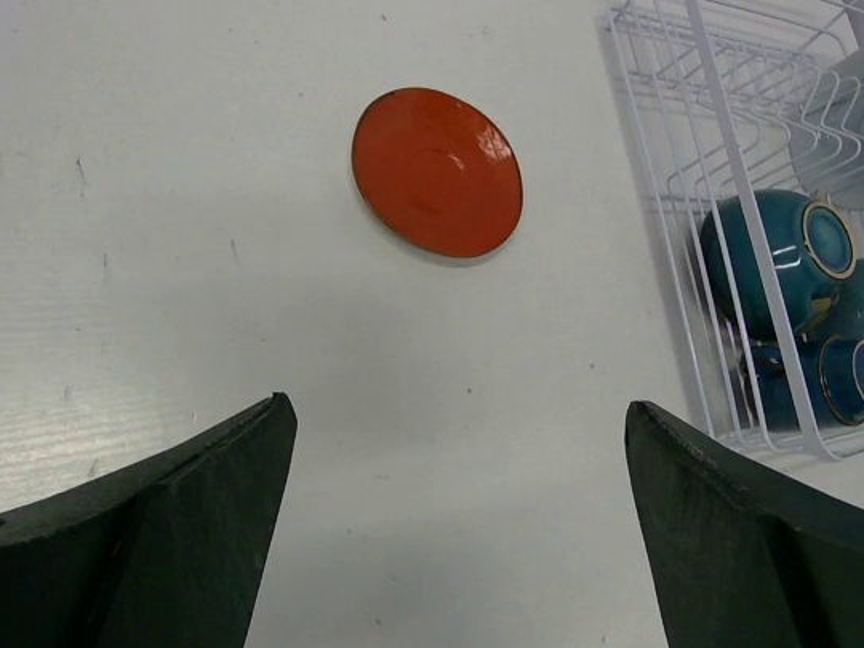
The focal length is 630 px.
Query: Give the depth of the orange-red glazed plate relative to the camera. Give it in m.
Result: 0.417m
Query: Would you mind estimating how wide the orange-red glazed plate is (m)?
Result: 0.120m
